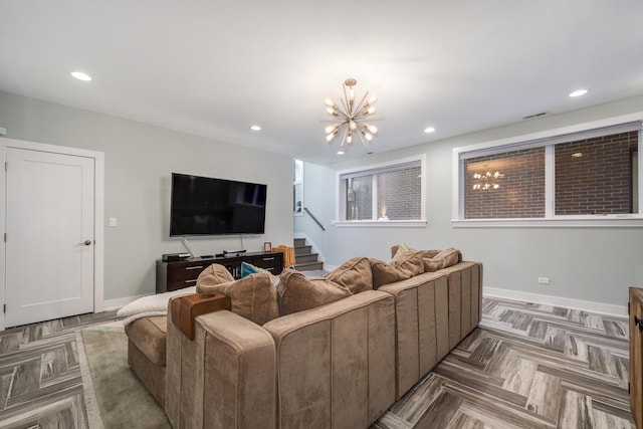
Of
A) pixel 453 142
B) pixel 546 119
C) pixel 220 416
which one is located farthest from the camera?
pixel 453 142

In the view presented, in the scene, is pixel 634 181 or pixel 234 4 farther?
pixel 634 181

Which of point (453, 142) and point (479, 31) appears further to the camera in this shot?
point (453, 142)

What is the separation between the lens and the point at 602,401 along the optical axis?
1.79 m

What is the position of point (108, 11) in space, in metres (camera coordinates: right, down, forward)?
(-1.50, -1.43, 1.90)

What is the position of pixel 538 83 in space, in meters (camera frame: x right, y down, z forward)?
(2.30, -1.39, 2.88)

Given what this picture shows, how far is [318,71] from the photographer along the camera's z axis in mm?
2646

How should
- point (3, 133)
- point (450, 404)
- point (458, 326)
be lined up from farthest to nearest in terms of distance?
point (3, 133)
point (458, 326)
point (450, 404)

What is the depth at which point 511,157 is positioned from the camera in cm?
425

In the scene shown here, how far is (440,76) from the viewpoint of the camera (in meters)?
2.75

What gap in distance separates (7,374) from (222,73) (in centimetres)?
308

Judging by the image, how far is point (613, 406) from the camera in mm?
1740

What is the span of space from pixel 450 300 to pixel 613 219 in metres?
2.79

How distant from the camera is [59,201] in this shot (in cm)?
334

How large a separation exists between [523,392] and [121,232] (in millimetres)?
4713

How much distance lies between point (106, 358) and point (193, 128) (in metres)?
3.20

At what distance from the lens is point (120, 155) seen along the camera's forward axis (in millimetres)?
3781

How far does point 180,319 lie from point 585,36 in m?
3.49

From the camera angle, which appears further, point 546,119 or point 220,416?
point 546,119

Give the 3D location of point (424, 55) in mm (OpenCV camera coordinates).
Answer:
(916, -1413, 2406)

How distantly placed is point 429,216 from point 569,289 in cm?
214

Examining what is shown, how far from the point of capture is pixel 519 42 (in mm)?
2221

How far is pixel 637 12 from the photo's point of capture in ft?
6.31
